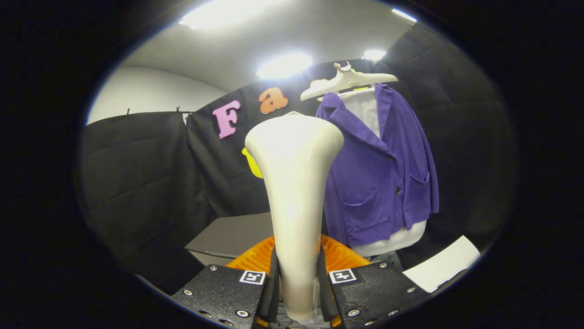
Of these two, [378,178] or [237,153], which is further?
[237,153]

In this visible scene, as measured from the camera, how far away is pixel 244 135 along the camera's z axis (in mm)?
1085

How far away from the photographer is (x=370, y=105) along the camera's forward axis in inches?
15.82

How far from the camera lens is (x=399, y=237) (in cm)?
42.4

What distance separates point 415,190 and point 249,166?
3.485ft

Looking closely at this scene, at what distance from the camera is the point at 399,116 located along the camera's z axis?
0.37 metres

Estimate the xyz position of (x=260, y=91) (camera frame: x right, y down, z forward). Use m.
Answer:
(-0.285, -0.740, 1.027)

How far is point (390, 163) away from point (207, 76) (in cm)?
290.0

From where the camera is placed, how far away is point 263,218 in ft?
1.87

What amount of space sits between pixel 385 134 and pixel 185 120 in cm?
156.4

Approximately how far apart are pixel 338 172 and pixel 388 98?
328 millimetres

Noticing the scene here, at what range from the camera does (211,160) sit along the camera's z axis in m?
1.08

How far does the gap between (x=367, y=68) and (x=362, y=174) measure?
1185 mm

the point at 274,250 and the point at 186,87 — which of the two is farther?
the point at 186,87

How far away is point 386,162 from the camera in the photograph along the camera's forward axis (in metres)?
0.41

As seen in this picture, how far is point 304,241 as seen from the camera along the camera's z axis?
0.10 m

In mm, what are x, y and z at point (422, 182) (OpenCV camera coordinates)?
(410, 44, 351)

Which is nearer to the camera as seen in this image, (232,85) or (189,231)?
(189,231)

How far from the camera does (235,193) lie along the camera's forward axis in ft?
3.69

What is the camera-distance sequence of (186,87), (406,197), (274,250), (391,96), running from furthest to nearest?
(186,87) > (406,197) > (391,96) > (274,250)

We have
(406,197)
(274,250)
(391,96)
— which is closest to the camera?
(274,250)

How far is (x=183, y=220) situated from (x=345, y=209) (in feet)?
3.59

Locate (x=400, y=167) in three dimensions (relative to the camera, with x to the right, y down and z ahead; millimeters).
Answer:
(337, -10, 398)
